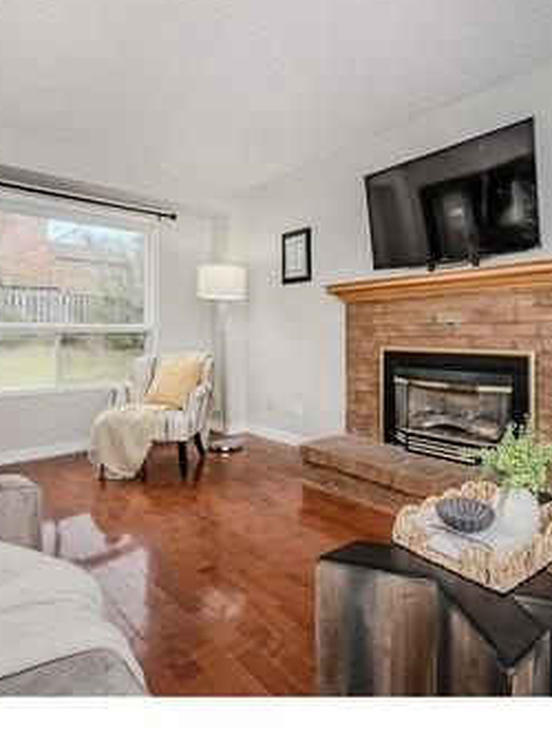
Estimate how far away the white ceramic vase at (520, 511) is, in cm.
110.5
